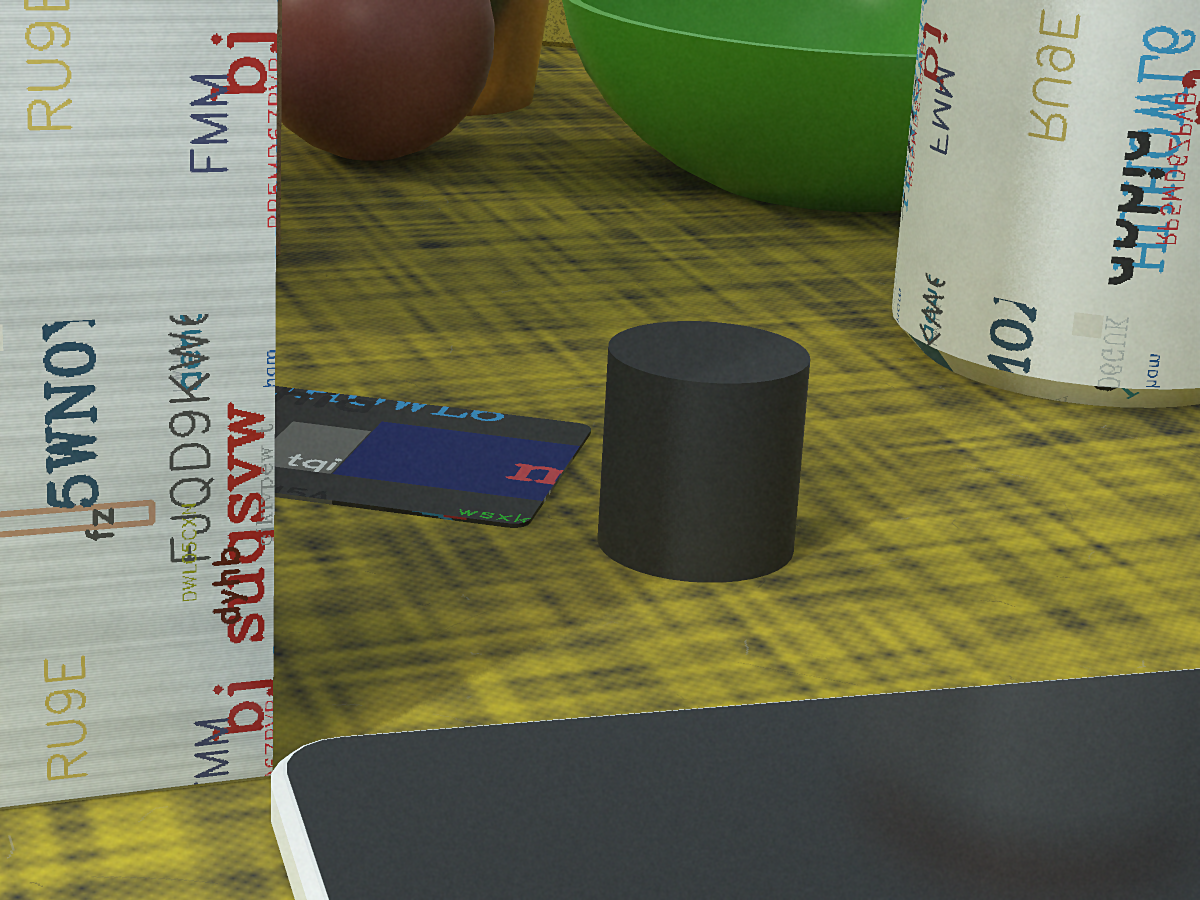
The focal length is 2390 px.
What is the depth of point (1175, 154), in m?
0.46
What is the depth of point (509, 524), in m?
0.41
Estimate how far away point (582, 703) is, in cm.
34.4
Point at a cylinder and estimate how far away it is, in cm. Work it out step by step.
Position in the image: (702, 450)
Endpoints: (694, 581), (711, 322)
Size in pixels = √((711 − 694)² + (581 − 322)²) = 260 px
Actual size ≈ 4.5 cm
Distance from the camera = focal length × actual size ÷ size in pixels = 2390 × 4.5 ÷ 260 = 41.4 cm
